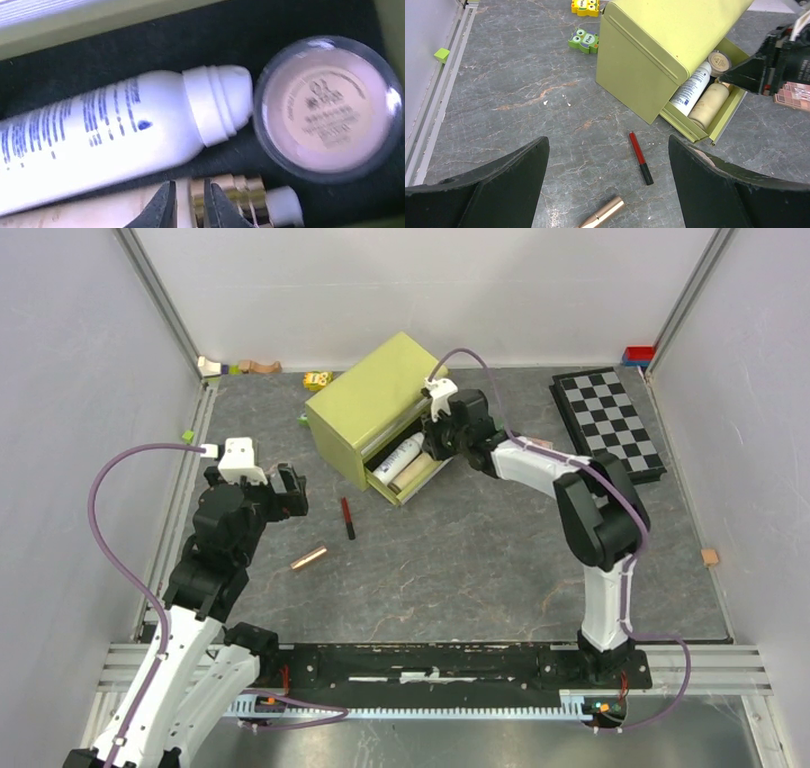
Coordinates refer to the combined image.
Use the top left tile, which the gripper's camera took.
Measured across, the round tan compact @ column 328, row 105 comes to 6 cm.
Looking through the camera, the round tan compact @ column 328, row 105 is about 17 cm away.
